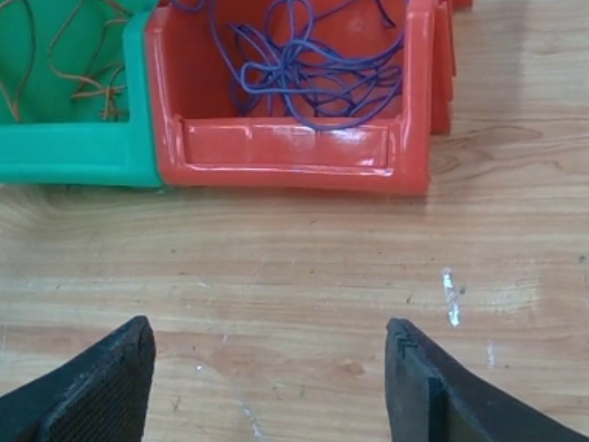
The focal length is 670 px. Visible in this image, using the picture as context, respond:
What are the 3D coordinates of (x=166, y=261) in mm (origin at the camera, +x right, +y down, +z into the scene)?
(-60, 19, 309)

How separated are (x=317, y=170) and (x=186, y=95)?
7.3 centimetres

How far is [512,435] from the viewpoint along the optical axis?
0.269 feet

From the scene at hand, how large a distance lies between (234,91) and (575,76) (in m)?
0.16

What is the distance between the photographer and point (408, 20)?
9.57 inches

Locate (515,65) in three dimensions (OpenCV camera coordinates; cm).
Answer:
(10.6, -7.4, 32.2)

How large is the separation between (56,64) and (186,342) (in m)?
0.20

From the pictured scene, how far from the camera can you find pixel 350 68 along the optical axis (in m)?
0.33

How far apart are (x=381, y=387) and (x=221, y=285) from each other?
3.43 inches

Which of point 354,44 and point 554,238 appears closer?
point 554,238

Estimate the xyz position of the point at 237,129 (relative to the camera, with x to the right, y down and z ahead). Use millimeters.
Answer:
(-24, -38, 281)

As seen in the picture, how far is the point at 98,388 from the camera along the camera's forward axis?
104mm

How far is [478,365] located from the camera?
0.24 metres

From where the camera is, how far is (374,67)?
1.036 ft

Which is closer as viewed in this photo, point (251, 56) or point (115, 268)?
point (115, 268)

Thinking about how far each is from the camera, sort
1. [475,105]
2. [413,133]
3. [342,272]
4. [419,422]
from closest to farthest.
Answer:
[419,422], [413,133], [342,272], [475,105]

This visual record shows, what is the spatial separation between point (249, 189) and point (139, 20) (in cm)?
9.0

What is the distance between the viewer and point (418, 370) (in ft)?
0.36

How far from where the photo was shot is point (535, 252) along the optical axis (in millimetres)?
258

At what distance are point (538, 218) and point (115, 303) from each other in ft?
0.61

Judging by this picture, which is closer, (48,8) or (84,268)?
(84,268)

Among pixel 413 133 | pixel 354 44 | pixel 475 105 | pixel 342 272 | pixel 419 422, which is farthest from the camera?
pixel 354 44

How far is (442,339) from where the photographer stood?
0.25 meters
